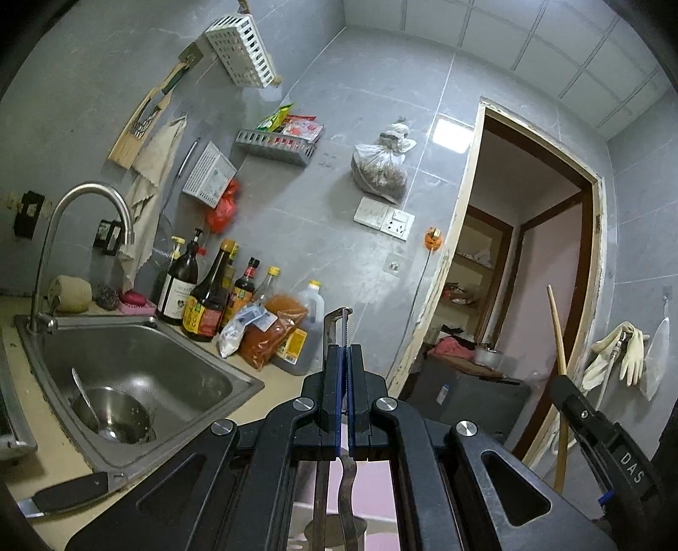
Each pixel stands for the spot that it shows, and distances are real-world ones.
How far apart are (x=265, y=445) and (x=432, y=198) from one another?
0.828 m

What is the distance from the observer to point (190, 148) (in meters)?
0.551

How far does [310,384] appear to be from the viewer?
0.093m

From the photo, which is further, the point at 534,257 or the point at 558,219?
the point at 534,257

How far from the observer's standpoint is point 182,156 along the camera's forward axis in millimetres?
536

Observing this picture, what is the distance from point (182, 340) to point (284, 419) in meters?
0.586

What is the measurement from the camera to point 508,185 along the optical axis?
1.682 meters

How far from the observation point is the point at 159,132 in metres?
0.419

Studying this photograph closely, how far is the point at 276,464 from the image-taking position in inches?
2.01

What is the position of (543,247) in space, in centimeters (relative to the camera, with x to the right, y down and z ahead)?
(141.5, -26.7, 139.9)

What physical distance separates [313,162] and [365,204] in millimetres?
235

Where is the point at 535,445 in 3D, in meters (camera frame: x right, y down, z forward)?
(0.786, 0.642, 0.672)

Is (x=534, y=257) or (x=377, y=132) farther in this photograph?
(x=534, y=257)

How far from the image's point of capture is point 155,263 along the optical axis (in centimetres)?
58.2

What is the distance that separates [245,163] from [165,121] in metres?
0.405

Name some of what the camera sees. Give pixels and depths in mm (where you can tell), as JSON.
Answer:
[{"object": "steel sink", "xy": [140, 364], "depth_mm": 458}, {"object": "open doorway", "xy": [529, 263], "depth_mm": 1551}, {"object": "metal bowl", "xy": [112, 413]}, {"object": "cloth", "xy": [155, 165], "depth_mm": 429}, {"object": "thin metal utensil", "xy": [341, 326]}, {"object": "curved tap", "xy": [89, 188]}]

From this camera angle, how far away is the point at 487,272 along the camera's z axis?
196.8 centimetres

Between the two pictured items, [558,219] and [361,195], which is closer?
[361,195]
